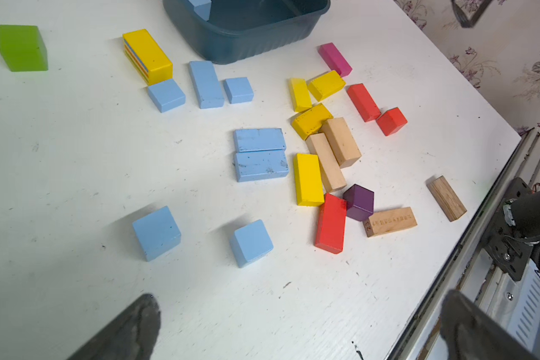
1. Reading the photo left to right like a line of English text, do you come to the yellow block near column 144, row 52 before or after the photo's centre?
before
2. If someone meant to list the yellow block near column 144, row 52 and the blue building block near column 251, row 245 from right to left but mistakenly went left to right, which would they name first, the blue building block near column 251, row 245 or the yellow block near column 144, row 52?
the yellow block
